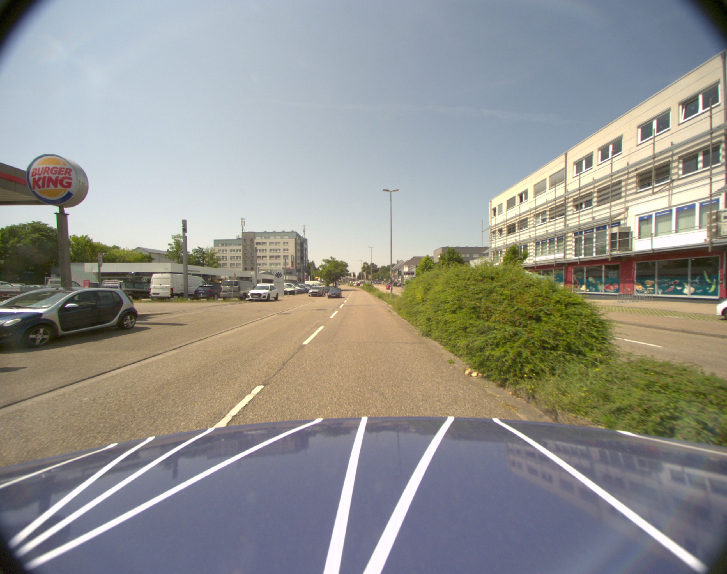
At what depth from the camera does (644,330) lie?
9.78 meters

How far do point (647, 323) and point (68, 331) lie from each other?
67.1 feet

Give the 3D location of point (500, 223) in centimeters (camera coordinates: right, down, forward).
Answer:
(1928, -941, 3625)

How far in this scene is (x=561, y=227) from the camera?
83.3 ft

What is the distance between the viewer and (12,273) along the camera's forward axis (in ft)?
175

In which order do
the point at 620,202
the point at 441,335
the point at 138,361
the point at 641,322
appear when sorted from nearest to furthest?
1. the point at 441,335
2. the point at 138,361
3. the point at 641,322
4. the point at 620,202

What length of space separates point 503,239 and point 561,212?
10.4 metres

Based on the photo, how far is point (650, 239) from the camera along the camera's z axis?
58.2 ft

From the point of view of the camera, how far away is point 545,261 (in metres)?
27.8

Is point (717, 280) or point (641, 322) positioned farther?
point (717, 280)

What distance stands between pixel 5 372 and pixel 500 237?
138ft

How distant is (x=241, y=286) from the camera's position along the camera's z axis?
23959 millimetres

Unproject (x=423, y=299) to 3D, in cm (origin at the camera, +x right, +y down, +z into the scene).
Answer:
(170, 27, 748)

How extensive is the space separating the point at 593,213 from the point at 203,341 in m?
29.5

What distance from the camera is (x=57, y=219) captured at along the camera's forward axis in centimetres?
946

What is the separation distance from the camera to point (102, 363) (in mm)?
5876

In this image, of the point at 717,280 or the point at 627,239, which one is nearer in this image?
the point at 717,280

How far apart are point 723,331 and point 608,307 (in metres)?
8.05

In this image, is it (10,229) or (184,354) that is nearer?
(184,354)

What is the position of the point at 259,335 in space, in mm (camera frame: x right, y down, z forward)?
(-3789, 1631, 9179)

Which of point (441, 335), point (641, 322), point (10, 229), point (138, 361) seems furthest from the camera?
point (10, 229)

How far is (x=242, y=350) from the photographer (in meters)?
7.03

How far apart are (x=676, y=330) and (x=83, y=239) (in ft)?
328
